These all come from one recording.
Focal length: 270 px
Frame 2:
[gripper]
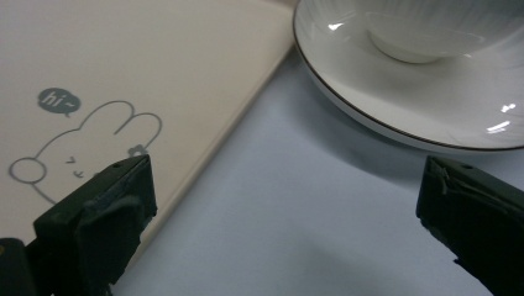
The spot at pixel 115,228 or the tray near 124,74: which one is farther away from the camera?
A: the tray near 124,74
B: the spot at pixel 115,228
A
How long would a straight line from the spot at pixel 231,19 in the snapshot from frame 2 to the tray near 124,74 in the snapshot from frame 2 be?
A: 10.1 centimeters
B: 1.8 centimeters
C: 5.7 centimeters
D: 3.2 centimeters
A
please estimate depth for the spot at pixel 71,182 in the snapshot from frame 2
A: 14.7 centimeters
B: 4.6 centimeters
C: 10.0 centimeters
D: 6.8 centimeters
A
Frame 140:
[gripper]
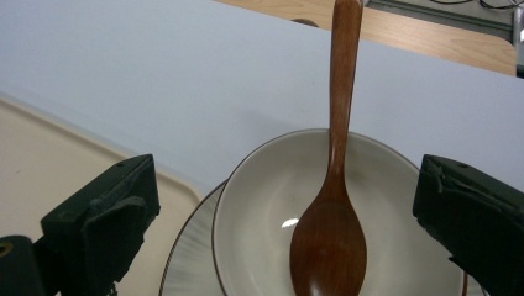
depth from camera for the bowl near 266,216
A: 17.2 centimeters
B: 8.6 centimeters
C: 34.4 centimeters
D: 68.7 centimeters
A
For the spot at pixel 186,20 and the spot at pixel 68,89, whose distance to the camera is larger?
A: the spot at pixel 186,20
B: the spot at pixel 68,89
A
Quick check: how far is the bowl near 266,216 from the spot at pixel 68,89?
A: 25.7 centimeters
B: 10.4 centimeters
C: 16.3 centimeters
A
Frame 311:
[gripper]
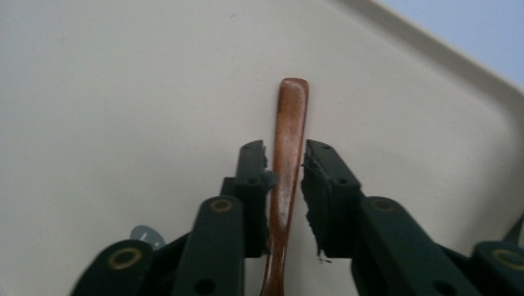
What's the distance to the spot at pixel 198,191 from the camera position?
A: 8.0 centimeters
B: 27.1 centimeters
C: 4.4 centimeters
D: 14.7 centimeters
D
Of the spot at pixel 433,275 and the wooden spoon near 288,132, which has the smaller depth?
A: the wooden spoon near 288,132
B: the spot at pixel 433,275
B
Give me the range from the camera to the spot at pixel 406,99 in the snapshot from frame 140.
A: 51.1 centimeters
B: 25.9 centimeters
B
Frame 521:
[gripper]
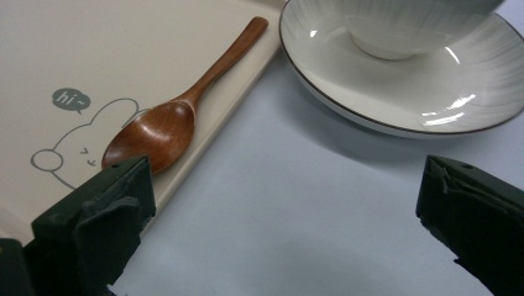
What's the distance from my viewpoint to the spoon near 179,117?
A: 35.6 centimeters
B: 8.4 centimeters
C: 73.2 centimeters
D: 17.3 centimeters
D
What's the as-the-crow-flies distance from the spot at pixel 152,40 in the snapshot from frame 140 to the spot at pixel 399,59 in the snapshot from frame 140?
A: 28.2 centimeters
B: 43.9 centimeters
A
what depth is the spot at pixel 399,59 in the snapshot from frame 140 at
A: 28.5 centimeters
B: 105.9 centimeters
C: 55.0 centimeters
A
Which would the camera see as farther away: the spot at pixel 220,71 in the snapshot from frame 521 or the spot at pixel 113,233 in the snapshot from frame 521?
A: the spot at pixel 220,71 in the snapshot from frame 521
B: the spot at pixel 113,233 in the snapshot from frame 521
A
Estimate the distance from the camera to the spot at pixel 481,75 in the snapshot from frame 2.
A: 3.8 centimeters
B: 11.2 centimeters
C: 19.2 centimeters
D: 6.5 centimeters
C
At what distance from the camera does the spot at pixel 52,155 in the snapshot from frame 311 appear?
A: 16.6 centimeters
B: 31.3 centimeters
A
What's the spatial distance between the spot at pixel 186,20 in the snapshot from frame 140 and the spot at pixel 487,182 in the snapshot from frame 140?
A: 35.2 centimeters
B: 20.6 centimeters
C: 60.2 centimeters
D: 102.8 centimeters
A
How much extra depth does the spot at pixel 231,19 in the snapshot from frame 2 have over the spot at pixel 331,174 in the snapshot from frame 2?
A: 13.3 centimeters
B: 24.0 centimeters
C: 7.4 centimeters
C
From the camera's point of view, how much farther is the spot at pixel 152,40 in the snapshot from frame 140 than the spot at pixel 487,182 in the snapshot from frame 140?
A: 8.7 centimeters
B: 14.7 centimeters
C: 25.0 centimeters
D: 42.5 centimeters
C
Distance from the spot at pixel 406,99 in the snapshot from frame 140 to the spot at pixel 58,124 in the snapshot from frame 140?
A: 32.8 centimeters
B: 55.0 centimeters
A
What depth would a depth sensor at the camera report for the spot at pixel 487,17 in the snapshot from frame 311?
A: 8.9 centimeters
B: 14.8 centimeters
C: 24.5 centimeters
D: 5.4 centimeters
B
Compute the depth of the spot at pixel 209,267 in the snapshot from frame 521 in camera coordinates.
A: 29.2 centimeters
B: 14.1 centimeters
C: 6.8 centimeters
B
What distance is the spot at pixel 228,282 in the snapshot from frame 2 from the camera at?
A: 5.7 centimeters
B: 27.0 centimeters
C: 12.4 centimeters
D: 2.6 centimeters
C
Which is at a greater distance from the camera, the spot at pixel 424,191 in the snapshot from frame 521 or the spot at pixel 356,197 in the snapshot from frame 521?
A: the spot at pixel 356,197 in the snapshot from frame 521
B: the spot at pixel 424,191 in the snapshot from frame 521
A
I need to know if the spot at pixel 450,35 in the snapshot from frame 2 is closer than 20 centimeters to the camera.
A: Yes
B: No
A
